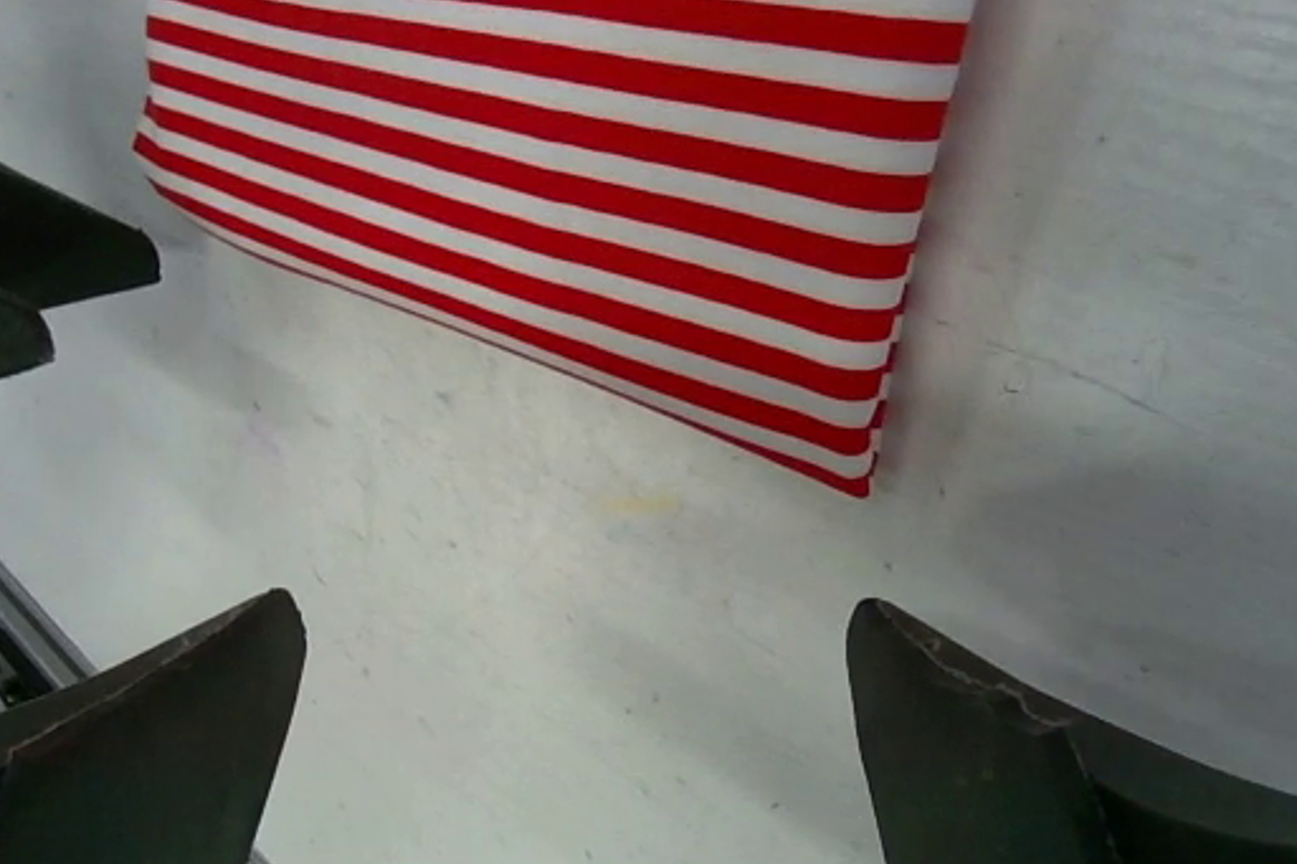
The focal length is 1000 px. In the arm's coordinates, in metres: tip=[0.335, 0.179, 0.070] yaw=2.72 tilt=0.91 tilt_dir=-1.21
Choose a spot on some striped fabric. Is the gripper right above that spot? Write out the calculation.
Striped fabric: pixel (616, 130)
Where the gripper would land: (775, 540)
Gap right in the picture ~ -0.019 m
Gap up in the picture ~ 0.072 m
Picture right, in the arm's axes = (cos(yaw), sin(yaw)) = (cos(2.72), sin(2.72)) = (-0.912, 0.409)
Picture up, in the arm's axes = (-sin(yaw), cos(yaw)) = (-0.409, -0.912)
Move = gap right * picture right + gap up * picture up = -0.019 * (-0.912, 0.409) + 0.072 * (-0.409, -0.912) = (-0.012, -0.073) m
New position = tip + move = (0.335, 0.179) + (-0.012, -0.073) = (0.323, 0.106) m
Distance to move = sqrt((-0.012)**2 + (-0.073)**2) = 0.074 m
Lined up (within 0.02 m)? 0.074 >= 0.02, so no
